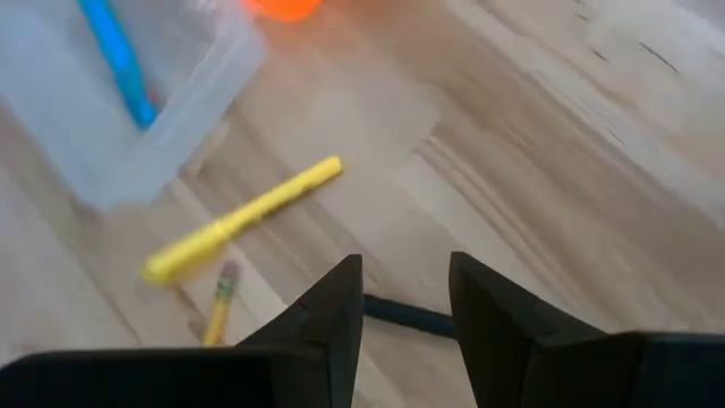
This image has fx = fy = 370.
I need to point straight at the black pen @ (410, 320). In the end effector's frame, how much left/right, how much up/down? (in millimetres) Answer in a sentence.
To center the black pen @ (410, 320) on the tool axis, the gripper moves 9 mm right and 54 mm down.
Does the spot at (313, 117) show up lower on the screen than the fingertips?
No.
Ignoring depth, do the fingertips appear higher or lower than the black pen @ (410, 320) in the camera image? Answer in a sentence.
In the camera image, the fingertips appear higher than the black pen @ (410, 320).
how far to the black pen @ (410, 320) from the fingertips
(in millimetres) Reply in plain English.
Straight-line range from the fingertips to the black pen @ (410, 320): 70 mm.
